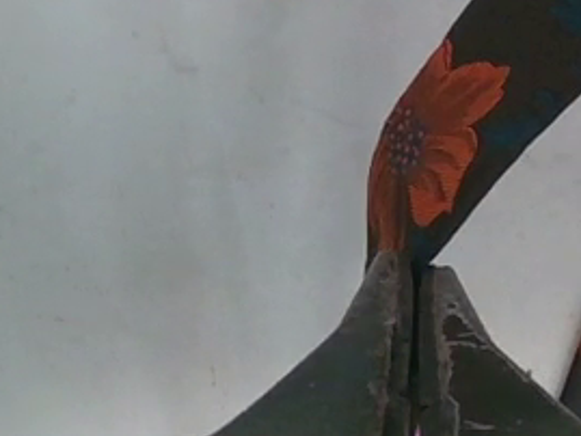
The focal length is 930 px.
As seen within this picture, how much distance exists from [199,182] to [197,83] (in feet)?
0.088

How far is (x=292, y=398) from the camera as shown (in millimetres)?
93

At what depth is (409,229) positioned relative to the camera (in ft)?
0.495

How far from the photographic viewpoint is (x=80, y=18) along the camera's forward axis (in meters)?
0.266

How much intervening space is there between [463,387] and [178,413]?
0.187 m

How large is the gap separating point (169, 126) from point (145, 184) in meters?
0.018

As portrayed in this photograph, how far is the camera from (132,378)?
273mm

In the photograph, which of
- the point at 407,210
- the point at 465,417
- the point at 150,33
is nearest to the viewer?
the point at 465,417

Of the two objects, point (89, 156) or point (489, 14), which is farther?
point (89, 156)

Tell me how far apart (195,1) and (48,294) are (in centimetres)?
9.4

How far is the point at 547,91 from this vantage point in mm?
150

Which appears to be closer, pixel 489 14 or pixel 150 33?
pixel 489 14

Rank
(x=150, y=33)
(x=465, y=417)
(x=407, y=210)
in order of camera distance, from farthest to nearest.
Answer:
(x=150, y=33)
(x=407, y=210)
(x=465, y=417)

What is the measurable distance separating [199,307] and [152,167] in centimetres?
4.1

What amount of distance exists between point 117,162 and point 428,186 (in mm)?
135

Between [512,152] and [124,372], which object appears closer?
[512,152]

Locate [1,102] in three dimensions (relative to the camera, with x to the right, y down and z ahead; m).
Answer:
(-0.081, -0.033, 0.278)

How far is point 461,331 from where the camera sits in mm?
110

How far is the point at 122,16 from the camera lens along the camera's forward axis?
26.2 centimetres

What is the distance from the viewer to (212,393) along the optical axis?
265mm

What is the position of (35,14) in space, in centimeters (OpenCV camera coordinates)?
(-7.0, -5.7, 27.1)

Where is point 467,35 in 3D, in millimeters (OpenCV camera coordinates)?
(30, -31, 155)

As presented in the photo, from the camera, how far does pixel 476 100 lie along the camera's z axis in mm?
151
